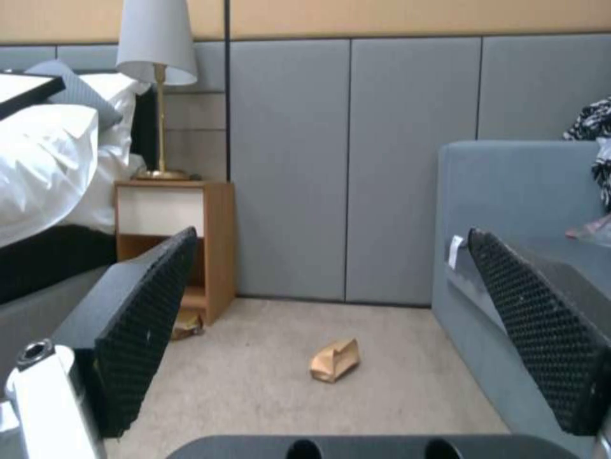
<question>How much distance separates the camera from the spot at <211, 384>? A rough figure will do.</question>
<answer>It's roughly 89 centimeters from the lens.</answer>
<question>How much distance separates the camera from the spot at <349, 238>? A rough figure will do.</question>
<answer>It's roughly 145 centimeters from the lens.</answer>
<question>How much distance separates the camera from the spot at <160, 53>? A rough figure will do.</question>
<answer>It's roughly 120 centimeters from the lens.</answer>
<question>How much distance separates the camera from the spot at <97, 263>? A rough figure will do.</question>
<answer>It's roughly 119 centimeters from the lens.</answer>
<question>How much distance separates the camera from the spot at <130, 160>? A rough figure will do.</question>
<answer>It's roughly 132 centimeters from the lens.</answer>
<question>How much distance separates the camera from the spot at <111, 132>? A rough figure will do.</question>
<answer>It's roughly 124 centimeters from the lens.</answer>
